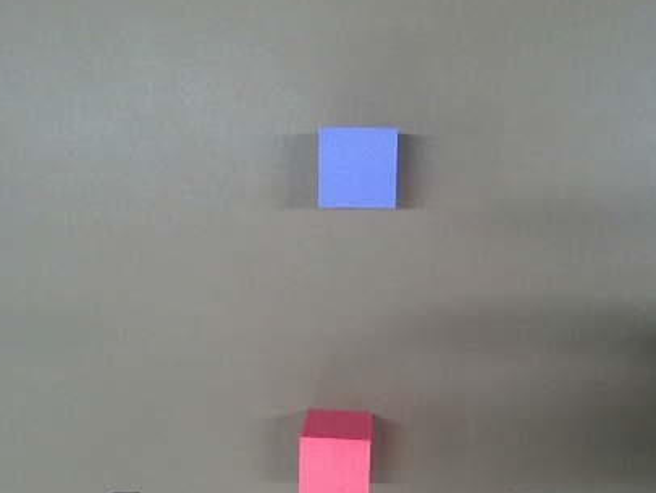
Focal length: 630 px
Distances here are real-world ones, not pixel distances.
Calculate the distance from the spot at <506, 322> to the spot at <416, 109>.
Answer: 20.4cm
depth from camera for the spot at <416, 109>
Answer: 53.4cm
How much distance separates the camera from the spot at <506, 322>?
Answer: 55.2cm
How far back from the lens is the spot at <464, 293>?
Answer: 55.2cm
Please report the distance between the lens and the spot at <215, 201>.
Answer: 55.9cm
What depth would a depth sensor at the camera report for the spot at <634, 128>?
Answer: 52.1cm
